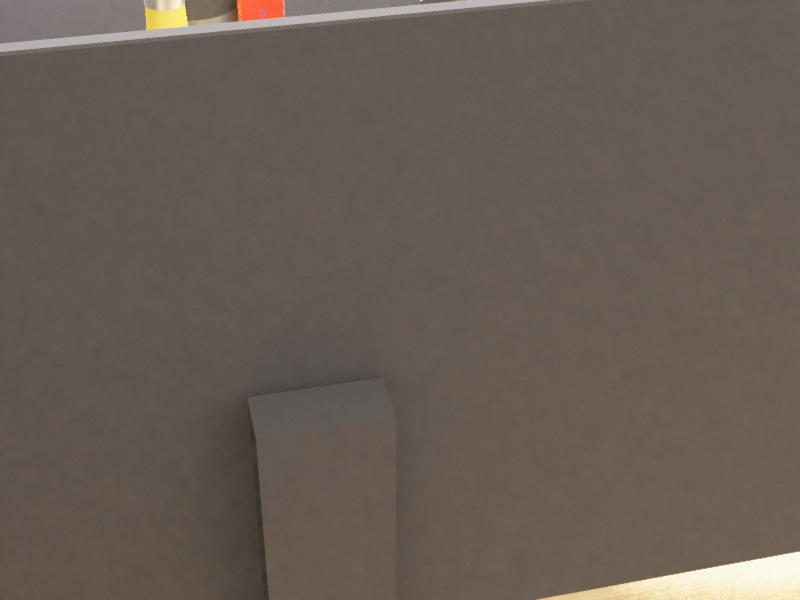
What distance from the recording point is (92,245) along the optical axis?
0.464 metres

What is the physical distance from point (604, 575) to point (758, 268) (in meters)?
0.184

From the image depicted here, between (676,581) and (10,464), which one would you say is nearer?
(10,464)

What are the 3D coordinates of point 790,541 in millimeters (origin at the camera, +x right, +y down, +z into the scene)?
(196, 121, 660)

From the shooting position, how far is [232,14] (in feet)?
3.643

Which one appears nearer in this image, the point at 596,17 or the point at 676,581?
the point at 596,17

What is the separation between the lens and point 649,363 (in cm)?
56.2

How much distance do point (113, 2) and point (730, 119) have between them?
1.987 metres

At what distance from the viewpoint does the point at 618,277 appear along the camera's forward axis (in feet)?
1.736

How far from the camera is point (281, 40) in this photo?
0.434m

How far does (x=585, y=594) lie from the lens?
2.623 ft

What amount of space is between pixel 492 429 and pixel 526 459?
27mm

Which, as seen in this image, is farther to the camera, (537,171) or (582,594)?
(582,594)

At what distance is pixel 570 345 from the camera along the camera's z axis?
54.5cm

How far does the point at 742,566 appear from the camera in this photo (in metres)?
0.818

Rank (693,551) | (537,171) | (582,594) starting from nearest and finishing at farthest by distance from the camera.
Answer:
(537,171) → (693,551) → (582,594)

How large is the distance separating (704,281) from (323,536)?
0.620 feet

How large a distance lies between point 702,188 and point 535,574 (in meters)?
0.218

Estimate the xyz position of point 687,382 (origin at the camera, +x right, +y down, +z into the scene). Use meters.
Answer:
(0.126, 0.036, 0.575)

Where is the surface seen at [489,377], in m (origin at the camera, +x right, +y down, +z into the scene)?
(0.037, 0.032, 0.546)

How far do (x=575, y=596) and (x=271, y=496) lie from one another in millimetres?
335

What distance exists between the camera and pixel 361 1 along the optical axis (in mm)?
2443

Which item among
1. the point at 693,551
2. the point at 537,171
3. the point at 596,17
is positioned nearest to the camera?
the point at 596,17
